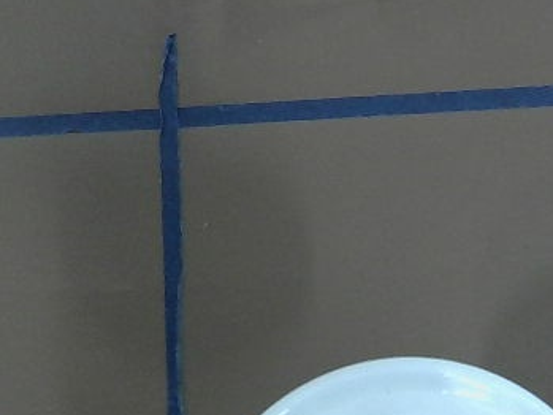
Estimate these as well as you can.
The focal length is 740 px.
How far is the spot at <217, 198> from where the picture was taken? The camera depth at the spot at <217, 198> is 0.355 metres.
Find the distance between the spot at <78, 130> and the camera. The range from the camera to the spot at <78, 130> is 0.368 metres.
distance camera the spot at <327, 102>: The camera sees the spot at <327, 102> at a depth of 0.348 metres.
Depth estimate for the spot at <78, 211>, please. The camera depth at the spot at <78, 211> is 0.367 metres.
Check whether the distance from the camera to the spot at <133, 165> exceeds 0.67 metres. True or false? false
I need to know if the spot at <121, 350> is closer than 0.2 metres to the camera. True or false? false
